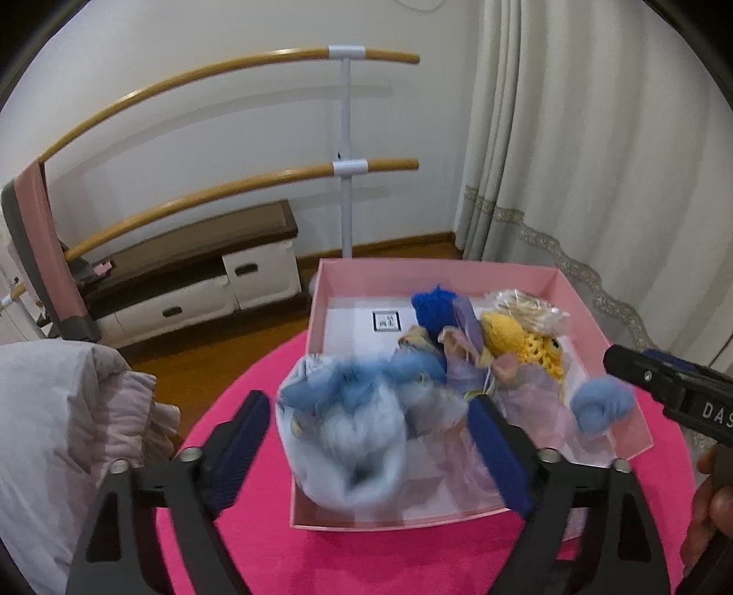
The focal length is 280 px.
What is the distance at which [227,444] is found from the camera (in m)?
0.072

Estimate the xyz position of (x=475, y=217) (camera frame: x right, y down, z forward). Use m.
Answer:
(0.565, -0.491, 1.398)

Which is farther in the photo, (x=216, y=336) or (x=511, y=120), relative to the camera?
(x=216, y=336)

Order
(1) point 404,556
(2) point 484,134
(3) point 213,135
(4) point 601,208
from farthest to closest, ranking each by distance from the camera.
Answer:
(2) point 484,134 > (3) point 213,135 > (4) point 601,208 > (1) point 404,556

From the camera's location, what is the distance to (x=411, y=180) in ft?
4.705

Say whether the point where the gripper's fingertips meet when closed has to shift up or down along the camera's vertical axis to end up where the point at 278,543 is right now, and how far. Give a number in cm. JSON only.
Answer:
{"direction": "down", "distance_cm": 16.4}

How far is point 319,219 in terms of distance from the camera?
139.3 cm

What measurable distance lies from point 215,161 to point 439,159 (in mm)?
1131

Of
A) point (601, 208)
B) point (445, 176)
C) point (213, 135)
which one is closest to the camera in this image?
point (601, 208)

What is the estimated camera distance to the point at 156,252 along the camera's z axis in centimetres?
104.0

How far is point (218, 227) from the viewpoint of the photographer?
115.3 cm

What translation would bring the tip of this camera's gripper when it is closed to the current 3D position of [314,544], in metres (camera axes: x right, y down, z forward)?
(-0.044, 0.160, 0.047)

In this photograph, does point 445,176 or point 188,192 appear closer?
point 188,192

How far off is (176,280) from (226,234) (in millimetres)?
291

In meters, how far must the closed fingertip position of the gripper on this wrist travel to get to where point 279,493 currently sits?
0.170

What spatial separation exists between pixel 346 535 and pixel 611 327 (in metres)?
1.076

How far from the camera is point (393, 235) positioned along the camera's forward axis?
1653 mm

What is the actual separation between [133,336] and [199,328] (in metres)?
0.372

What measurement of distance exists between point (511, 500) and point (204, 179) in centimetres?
137.0

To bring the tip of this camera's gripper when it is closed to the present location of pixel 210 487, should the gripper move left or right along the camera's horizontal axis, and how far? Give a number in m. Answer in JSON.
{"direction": "left", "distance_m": 0.042}

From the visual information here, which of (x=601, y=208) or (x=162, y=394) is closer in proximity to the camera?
(x=601, y=208)

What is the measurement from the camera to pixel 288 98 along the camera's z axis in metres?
0.914

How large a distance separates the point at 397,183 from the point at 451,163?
34.6cm

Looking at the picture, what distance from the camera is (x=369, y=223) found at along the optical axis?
153.4 cm

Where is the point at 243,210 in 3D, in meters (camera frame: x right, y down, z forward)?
(-0.601, -0.480, 1.230)

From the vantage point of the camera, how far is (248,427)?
0.280 ft

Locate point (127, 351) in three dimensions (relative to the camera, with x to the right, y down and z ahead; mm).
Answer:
(-1239, 210, 1084)
